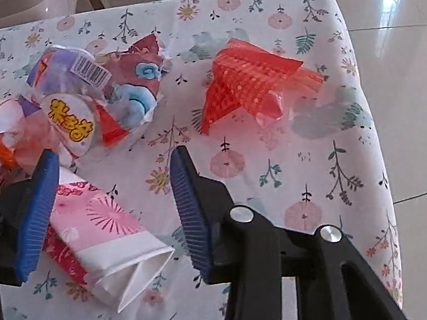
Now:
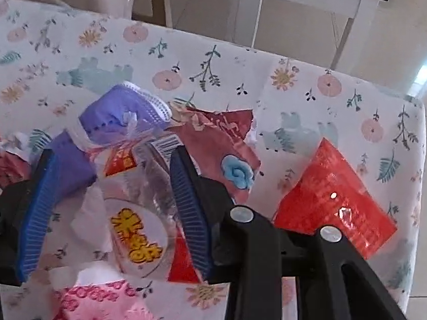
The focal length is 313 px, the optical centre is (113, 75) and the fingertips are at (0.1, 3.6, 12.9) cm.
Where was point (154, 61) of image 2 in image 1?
[84, 37]
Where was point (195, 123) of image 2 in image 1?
[114, 58]
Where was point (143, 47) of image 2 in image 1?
[73, 31]
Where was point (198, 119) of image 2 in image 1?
[115, 55]
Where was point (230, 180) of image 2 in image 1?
[141, 77]
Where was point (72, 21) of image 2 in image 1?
[17, 33]
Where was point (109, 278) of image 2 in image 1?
[71, 179]
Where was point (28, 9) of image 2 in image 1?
out of view
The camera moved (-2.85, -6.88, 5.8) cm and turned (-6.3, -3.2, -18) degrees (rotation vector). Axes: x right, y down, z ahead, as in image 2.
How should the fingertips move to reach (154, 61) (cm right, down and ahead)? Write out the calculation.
Match in image 1: (84, 37)
Lens distortion: small
Without the rotation = (84, 37) rotated by (6.3, 3.2, 18) degrees = (120, -2)
Parallax in y = -2 − 61 = -63 px
Pixels from centre = -2 − 75 = -77 px
Depth = (focal length × move down − pixels from centre × move ahead) / parallax = (313 × (-6.88) − (-77) × 5.8) / (-63) = (-2153.44 − (-446.6)) / (-63) = -1706.84 / (-63) = 27.1 cm
Right of the camera = (x − centre x) × depth / focal length = (154 − 113) × 27.1 / 313 = 3.5 cm
Down from the camera = (y − centre y) × depth / focal length = (61 − 75) × 27.1 / 313 = -1.2 cm
Offset = (right, down, depth) − fingertips = (3.5, -1.2, 27.1) − (0.1, 3.6, 12.9) = (3.4, -4.8, 14.2) cm
Is that point where the fingertips would close? no
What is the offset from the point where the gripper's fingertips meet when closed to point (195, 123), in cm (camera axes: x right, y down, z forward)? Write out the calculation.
Match in image 1: (114, 58)
Lens distortion: small
Without the rotation = (114, 58) rotated by (6.3, 3.2, 18) degrees = (142, 28)
Parallax in y = 28 − 123 = -95 px
Pixels from centre = 28 − 75 = -47 px
Depth = (focal length × move down − pixels from centre × move ahead) / parallax = (313 × (-6.88) − (-47) × 5.8) / (-95) = (-2153.44 − (-272.6)) / (-95) = -1880.84 / (-95) = 19.8 cm
Right of the camera ≈ 5.4 cm
Down from the camera ≈ 3.2 cm
Offset = (right, down, depth) − fingertips = (5.4, 3.2, 19.8) − (0.1, 3.6, 12.9) = (5.3, -0.4, 6.9) cm
Is that point where the fingertips would close? no
